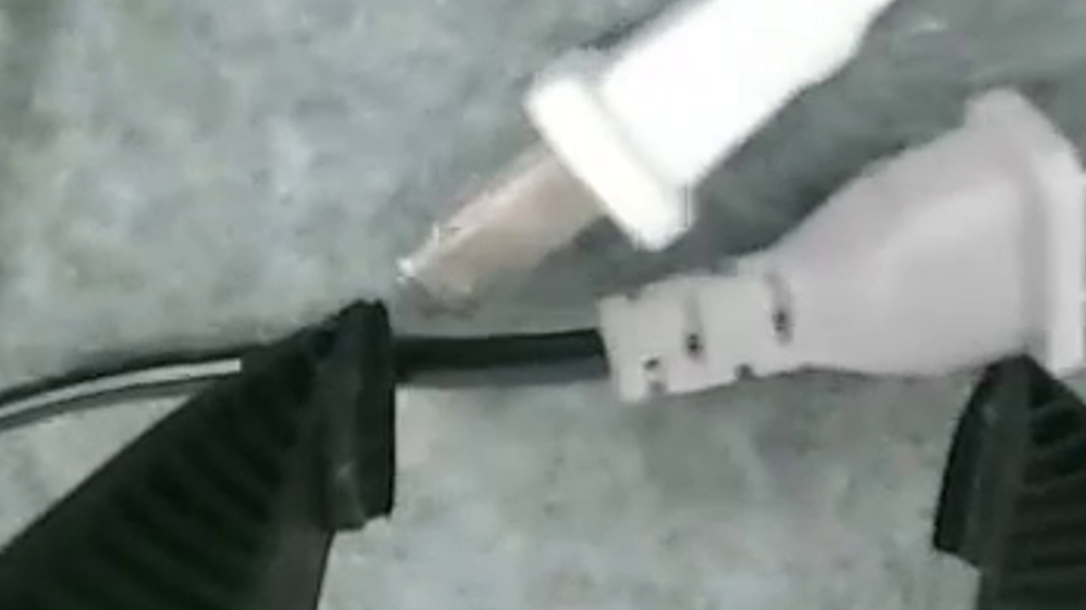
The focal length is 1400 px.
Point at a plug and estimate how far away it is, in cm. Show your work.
Location: (938, 250)
Edge pixels: (911, 149), (924, 376)
Span in the image = sqrt((924 - 911)**2 + (376 - 149)**2) = 227 px
True span ~ 1.9 cm
Distance from the camera = focal length * true span / span in the image = 1400 * 1.9 / 227 = 11.7 cm
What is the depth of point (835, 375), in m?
0.123
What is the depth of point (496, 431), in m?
0.127
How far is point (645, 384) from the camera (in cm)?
11.4
